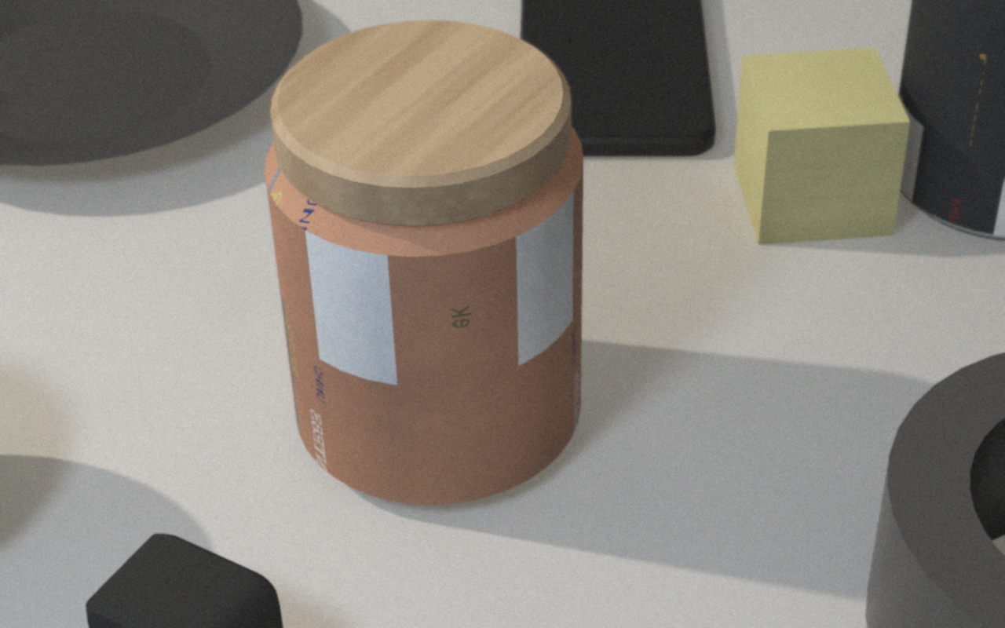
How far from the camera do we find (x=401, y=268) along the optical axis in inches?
17.15

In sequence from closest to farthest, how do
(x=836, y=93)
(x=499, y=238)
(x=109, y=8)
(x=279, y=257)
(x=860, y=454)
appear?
(x=499, y=238) < (x=279, y=257) < (x=860, y=454) < (x=836, y=93) < (x=109, y=8)

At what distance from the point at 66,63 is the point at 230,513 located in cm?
24.4

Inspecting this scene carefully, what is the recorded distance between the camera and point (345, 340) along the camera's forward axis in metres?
0.46

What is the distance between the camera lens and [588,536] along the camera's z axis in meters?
0.48

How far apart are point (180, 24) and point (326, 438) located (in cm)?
25.8

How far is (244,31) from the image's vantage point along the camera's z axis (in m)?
0.67

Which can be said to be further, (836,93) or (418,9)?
(418,9)

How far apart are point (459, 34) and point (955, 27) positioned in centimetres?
16.3

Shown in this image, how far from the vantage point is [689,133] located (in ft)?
2.02

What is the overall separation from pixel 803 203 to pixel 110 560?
9.53 inches

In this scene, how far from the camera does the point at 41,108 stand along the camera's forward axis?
0.65 meters

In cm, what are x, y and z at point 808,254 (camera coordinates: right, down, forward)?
(9.8, -1.9, 57.8)

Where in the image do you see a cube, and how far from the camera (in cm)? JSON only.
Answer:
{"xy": [820, 145], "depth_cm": 55.9}

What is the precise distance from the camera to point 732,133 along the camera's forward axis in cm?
63.2

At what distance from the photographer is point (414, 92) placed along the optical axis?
17.79 inches

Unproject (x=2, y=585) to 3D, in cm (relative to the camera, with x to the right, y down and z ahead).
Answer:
(-13.2, 7.2, 47.6)

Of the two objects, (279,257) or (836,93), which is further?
(836,93)
